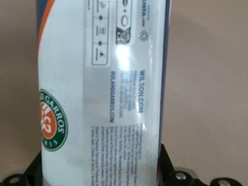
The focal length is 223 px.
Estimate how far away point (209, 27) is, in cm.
21.9
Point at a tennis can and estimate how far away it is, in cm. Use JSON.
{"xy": [103, 72], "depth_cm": 9.4}
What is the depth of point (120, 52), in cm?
9.3
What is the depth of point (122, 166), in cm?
10.3
